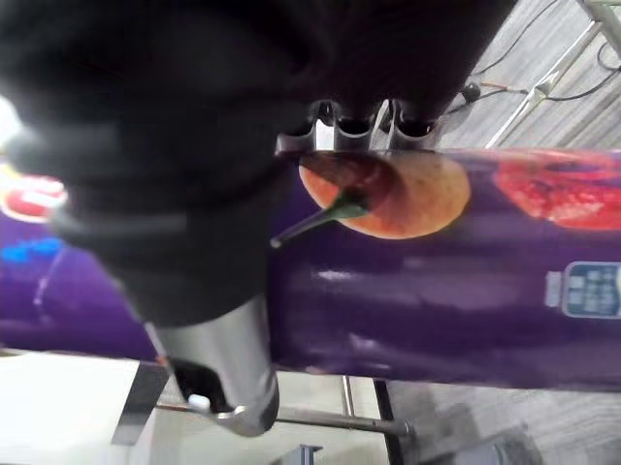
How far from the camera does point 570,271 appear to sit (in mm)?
72

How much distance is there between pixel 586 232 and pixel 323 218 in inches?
2.62

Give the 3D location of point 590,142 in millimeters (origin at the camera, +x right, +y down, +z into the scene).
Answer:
(650, -228, 652)

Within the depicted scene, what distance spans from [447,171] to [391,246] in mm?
30

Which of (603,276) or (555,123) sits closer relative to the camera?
(603,276)

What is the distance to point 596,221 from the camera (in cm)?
7.4

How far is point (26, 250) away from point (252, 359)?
0.074 meters

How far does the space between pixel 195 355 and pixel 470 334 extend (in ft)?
0.226

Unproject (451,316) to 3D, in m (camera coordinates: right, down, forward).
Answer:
(0.038, 0.019, 0.076)

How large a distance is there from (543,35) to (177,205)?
46.63 inches

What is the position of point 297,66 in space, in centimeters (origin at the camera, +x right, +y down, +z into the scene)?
(-0.1, -3.1, 5.2)

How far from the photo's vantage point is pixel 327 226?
0.082m

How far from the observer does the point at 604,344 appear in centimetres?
7.3

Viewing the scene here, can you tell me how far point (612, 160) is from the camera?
84mm

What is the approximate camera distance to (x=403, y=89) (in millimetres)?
71

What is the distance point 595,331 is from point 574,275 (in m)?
0.016

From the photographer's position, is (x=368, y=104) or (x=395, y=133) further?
(x=395, y=133)

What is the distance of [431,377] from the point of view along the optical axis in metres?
0.084

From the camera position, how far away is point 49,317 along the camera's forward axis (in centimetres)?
8.5

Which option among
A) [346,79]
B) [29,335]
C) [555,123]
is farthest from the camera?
[555,123]

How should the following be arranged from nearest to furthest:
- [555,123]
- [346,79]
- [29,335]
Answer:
[346,79] < [29,335] < [555,123]

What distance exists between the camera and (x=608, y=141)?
0.620 metres

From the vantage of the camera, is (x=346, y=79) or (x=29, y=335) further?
(x=29, y=335)
